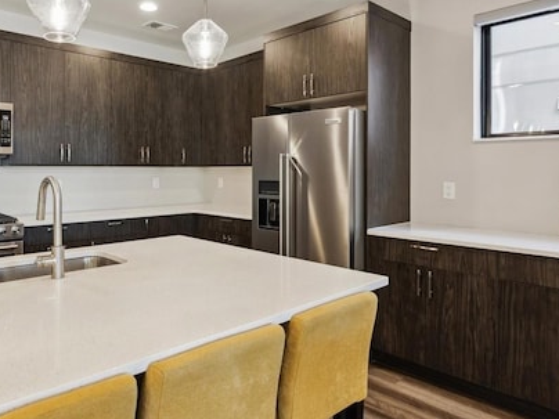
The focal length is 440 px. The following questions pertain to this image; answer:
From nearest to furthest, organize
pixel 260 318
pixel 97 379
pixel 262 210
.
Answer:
pixel 97 379
pixel 260 318
pixel 262 210

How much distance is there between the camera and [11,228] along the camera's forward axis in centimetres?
307

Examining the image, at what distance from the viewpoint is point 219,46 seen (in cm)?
218

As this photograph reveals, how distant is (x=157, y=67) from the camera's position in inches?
171

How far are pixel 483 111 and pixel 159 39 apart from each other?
10.2ft

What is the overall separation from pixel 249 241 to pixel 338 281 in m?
2.33

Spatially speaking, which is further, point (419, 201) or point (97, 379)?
point (419, 201)

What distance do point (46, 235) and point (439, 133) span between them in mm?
3126

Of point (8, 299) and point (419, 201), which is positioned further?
point (419, 201)

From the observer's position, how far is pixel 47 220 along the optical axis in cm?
343

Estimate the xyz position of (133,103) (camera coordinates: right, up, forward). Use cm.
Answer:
(-144, 105, 416)

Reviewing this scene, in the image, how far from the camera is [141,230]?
4.01m

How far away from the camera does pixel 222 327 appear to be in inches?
47.0

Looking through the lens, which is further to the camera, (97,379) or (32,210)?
(32,210)

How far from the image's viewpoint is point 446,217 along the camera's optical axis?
11.4ft

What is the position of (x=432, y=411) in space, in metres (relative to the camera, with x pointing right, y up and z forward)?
(0.82, -1.11, 2.68)

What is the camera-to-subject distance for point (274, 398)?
51.0 inches

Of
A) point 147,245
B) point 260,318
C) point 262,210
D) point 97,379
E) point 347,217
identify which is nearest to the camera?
point 97,379

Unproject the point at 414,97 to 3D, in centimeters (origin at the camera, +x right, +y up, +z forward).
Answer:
(102, 87, 356)

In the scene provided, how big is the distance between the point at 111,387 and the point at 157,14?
3644mm

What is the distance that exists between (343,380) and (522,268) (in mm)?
1503

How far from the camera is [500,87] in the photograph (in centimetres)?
329

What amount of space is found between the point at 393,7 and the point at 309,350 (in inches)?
123
